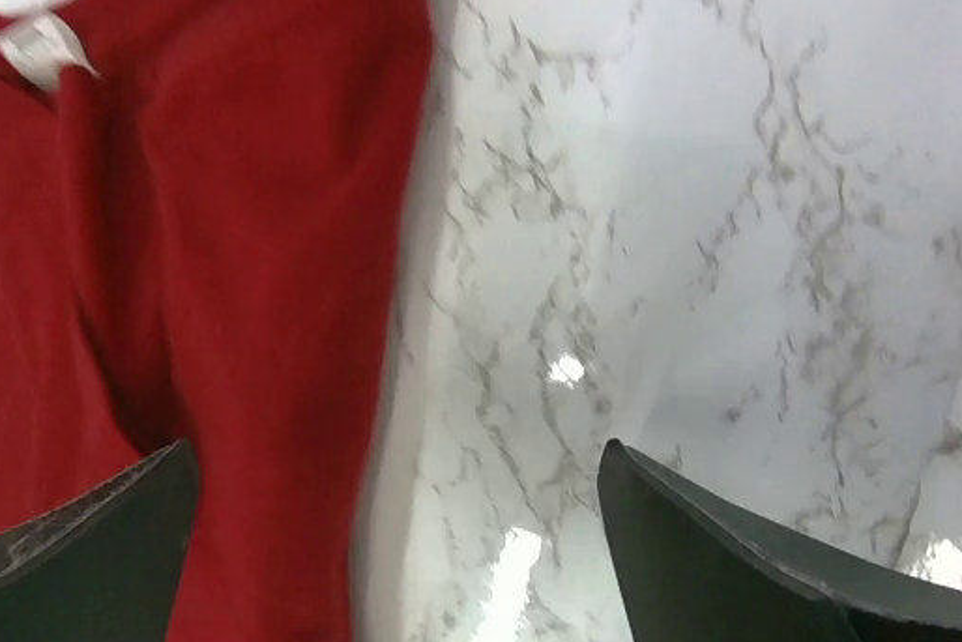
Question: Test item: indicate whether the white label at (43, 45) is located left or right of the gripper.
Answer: left

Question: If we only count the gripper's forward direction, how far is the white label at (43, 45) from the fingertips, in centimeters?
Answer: 14.0 centimeters

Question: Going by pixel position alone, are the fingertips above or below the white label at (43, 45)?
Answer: below

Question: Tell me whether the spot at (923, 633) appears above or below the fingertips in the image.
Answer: below

